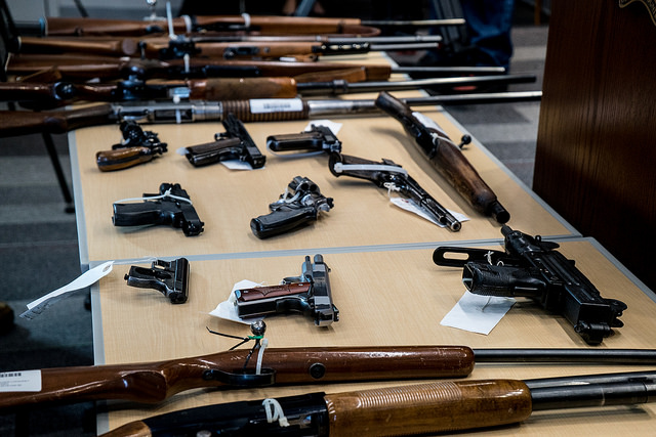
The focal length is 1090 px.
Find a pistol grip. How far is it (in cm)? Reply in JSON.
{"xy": [282, 221], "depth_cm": 165.5}
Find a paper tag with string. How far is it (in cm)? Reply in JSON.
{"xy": [478, 312], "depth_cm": 146.9}
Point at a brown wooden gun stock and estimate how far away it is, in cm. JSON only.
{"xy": [209, 25], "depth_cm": 270.6}
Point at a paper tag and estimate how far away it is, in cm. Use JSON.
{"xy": [68, 289], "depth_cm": 148.3}
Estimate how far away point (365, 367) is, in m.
1.32
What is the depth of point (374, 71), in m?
2.43
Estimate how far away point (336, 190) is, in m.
1.83
